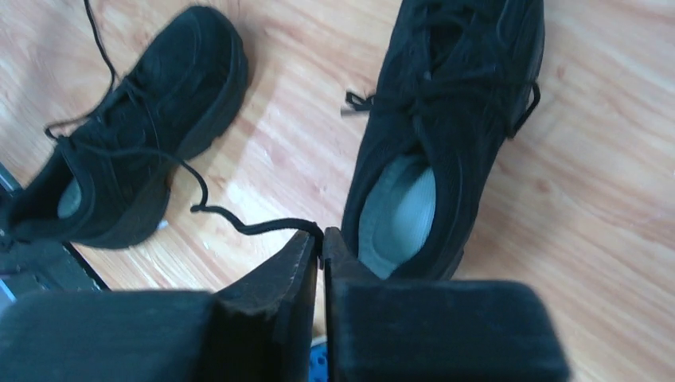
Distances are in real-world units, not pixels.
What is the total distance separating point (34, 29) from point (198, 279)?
422 mm

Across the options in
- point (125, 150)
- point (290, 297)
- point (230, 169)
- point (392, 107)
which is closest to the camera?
point (290, 297)

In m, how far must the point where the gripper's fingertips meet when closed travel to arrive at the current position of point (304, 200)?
0.171

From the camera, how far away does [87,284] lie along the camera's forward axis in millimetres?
428

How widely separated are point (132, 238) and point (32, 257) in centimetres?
22.1

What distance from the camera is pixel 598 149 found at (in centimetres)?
23.8

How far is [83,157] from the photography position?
27.9 cm

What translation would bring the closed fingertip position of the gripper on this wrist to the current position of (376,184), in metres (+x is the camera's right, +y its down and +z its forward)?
(0.031, -0.021, 0.058)

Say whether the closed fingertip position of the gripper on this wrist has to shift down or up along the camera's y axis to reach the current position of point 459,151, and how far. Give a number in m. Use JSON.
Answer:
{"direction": "up", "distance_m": 0.038}

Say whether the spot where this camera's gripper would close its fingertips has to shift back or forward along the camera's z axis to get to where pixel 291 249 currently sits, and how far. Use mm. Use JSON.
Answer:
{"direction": "back", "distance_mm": 39}

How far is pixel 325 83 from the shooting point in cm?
31.1

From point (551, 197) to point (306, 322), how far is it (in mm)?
219

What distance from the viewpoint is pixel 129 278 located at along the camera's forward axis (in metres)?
0.401

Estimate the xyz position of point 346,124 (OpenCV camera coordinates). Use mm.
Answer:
(11, -57, 304)

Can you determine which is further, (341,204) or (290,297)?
(341,204)

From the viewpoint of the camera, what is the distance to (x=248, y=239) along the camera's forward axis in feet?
1.121

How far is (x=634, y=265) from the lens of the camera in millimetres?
231

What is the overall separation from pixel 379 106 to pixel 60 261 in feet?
1.568

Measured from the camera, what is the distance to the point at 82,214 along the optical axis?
0.989 ft

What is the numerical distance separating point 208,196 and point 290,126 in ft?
0.388

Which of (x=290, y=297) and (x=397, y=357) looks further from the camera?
(x=290, y=297)

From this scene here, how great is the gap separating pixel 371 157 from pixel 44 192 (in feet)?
1.034

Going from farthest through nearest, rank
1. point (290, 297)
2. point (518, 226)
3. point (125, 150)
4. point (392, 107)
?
1. point (125, 150)
2. point (518, 226)
3. point (392, 107)
4. point (290, 297)

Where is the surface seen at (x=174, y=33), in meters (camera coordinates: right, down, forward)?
(-0.138, -0.135, 0.294)

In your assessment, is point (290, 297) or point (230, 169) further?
point (230, 169)

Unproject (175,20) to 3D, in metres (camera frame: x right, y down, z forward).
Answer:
(-0.140, -0.150, 0.300)

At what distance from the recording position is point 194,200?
0.366 m
